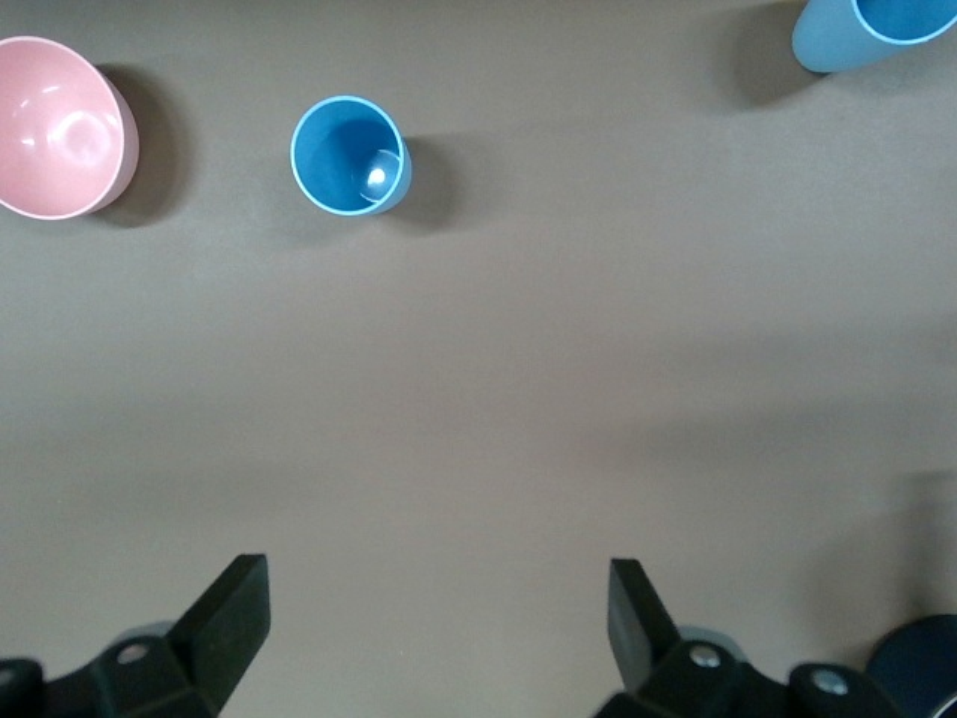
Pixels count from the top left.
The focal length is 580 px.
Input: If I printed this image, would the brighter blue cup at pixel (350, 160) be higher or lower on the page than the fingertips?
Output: higher
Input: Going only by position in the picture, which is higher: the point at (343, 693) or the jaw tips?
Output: the jaw tips
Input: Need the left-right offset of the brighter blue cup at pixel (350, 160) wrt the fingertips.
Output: left by 0.095 m
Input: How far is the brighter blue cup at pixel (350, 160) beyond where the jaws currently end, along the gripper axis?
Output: 0.340 m
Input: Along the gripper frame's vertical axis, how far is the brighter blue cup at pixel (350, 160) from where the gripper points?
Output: up by 0.188 m
